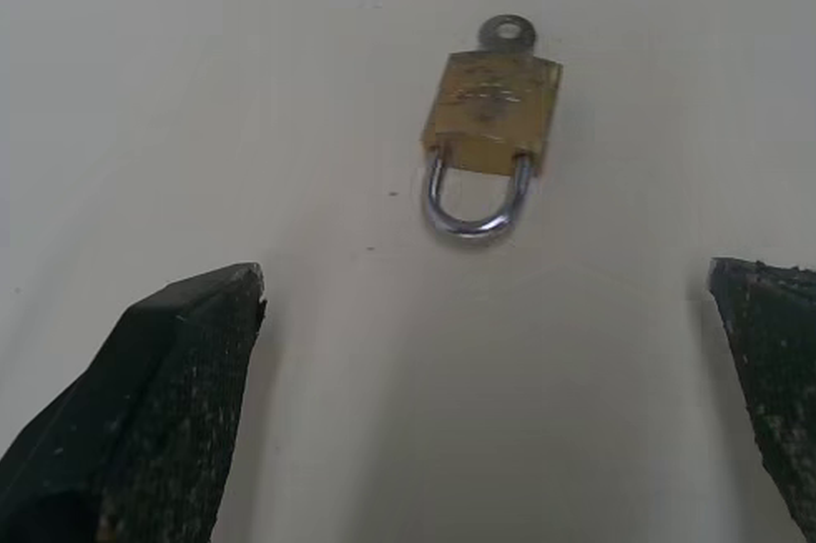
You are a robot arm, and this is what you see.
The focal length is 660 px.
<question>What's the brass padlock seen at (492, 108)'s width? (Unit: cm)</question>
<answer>2.3</answer>
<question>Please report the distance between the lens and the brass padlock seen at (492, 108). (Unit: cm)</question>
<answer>12.5</answer>
